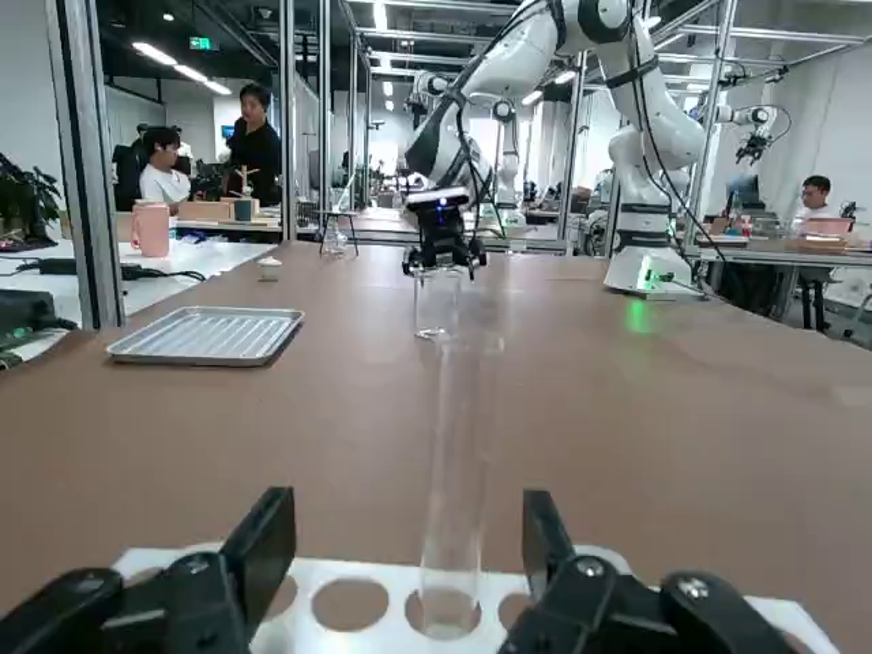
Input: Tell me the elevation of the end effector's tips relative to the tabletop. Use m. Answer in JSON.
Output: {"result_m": 0.127}
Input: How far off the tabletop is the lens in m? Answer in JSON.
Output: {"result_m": 0.218}
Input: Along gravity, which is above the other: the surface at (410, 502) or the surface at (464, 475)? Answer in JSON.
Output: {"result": "surface at (464, 475)"}
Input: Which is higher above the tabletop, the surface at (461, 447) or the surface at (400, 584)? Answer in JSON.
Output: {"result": "surface at (461, 447)"}
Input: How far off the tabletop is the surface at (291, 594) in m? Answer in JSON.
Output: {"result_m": 0.095}
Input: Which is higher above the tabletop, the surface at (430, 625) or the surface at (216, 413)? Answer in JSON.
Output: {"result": "surface at (430, 625)"}
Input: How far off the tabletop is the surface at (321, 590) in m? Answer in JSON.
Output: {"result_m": 0.095}
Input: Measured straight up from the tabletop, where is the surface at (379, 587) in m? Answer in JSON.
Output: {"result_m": 0.095}
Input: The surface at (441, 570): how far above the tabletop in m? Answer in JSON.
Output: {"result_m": 0.105}
